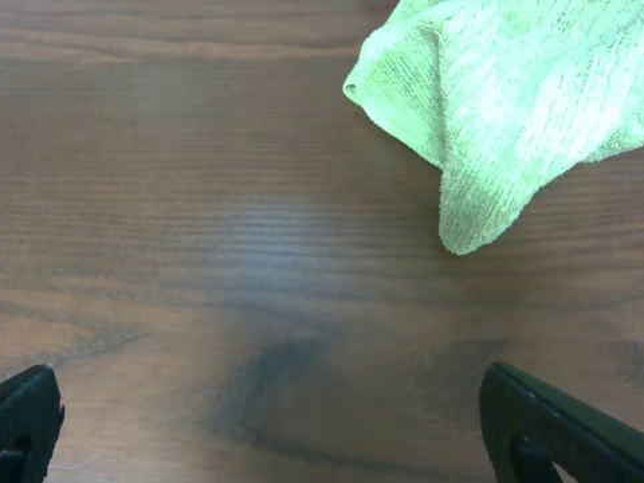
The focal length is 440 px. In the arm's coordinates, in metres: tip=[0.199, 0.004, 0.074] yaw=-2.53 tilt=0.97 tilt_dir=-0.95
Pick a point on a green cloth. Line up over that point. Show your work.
Green cloth: pixel (522, 93)
Spot straight below the gripper: (267, 445)
Error right in the image: about 0.112 m
Error up in the image: about 0.134 m
Image right, in the arm's axes = (cos(yaw), sin(yaw)) = (cos(-2.53), sin(-2.53)) = (-0.819, -0.574)
Image up, in the arm's axes = (-sin(yaw), cos(yaw)) = (0.574, -0.819)
Move = error right * image right + error up * image up = 0.112 * (-0.819, -0.574) + 0.134 * (0.574, -0.819) = (-0.015, -0.174) m
New position = tip + move = (0.199, 0.004) + (-0.015, -0.174) = (0.184, -0.170) m
Length of the move = sqrt((-0.015)^2 + (-0.174)^2) = 0.175 m
Already lined up (within 0.02 m)? 0.175 >= 0.02, so no
